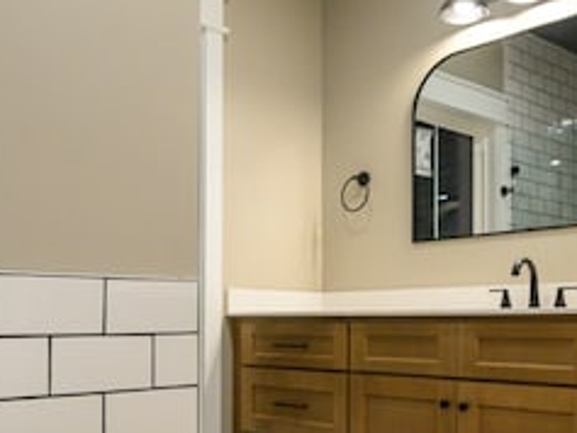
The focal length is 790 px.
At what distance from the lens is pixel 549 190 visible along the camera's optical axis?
9.36ft

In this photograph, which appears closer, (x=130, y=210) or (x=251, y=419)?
(x=130, y=210)

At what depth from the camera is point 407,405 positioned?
96.0 inches

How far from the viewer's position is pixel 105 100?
4.13ft

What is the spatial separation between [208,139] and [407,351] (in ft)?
3.82

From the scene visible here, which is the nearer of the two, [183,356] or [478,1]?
[183,356]

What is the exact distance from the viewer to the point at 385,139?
11.0ft

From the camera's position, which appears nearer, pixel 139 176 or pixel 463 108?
pixel 139 176

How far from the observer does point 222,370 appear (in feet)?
10.00

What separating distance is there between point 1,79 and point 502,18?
7.42 ft

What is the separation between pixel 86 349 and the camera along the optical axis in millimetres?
1180

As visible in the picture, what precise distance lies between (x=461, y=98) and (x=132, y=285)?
7.02ft

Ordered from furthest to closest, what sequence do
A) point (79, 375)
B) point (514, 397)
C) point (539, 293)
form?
1. point (539, 293)
2. point (514, 397)
3. point (79, 375)

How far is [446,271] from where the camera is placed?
3.05m

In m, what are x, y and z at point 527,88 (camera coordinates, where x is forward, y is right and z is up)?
(2.95, 0.87, 0.46)

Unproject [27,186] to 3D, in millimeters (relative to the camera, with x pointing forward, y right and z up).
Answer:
(1154, -386, 44)

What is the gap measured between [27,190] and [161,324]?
0.31 m

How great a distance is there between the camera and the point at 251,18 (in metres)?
3.33

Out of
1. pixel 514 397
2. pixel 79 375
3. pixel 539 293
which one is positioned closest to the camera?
pixel 79 375

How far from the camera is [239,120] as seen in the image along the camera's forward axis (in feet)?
10.6

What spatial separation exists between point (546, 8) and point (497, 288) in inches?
39.5

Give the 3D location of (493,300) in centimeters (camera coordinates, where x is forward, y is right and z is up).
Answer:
(288, 74, -31)

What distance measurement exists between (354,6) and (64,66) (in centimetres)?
250
